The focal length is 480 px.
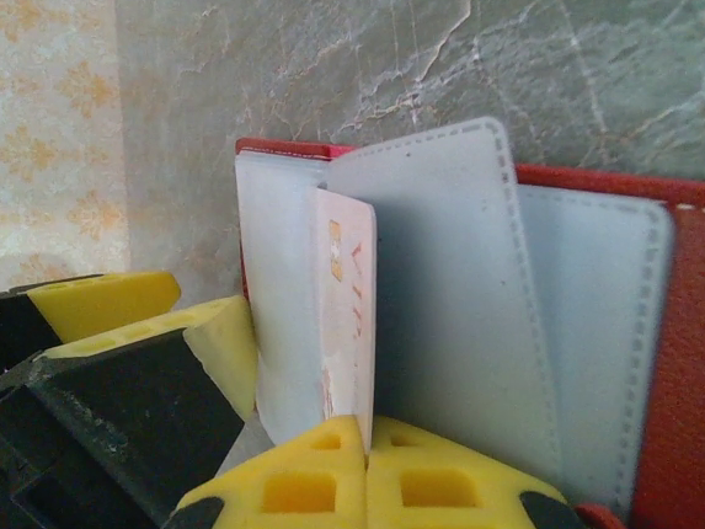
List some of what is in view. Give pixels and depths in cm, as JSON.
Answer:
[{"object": "card holder", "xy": [694, 373], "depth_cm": 5.3}, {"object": "pale pink credit card", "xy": [343, 311], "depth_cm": 9.8}]

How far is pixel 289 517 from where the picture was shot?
0.061 meters

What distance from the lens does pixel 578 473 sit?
0.221ft

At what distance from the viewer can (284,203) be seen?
0.136 metres

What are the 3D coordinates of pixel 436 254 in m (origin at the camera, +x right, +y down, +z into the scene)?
(0.015, -0.002, 0.084)

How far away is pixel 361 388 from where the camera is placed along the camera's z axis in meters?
0.085

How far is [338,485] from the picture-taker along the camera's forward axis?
0.068 meters

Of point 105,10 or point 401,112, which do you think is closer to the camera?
point 401,112

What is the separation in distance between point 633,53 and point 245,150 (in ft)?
0.436

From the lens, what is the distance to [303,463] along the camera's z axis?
73 mm

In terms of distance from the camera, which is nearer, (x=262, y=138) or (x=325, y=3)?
(x=325, y=3)

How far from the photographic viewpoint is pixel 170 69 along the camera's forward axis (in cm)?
29.1

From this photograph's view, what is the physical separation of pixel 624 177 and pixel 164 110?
1.038 feet

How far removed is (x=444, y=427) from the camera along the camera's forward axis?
0.290 ft

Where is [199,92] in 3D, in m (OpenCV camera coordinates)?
(-0.075, -0.084, 0.236)

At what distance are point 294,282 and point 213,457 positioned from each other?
5.6 centimetres

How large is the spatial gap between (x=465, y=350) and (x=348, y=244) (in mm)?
29
